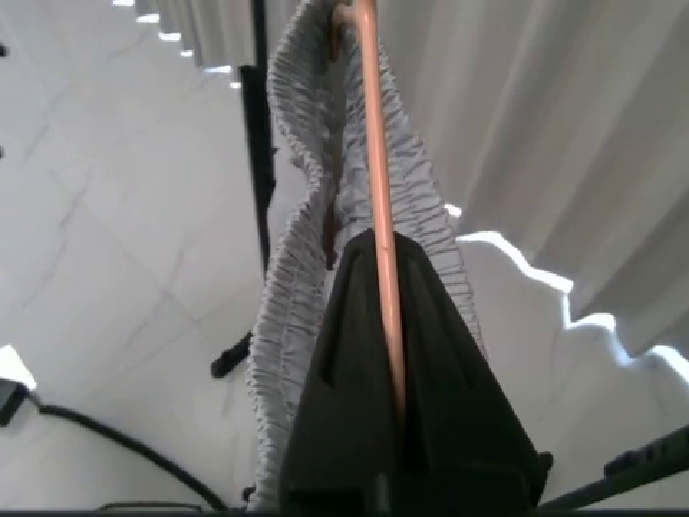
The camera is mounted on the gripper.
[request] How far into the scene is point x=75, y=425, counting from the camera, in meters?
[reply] That's 1.05 meters.
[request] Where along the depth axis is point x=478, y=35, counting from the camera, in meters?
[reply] Approximately 1.12 meters.
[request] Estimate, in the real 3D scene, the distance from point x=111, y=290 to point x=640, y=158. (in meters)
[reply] Around 1.35 meters, point to point.
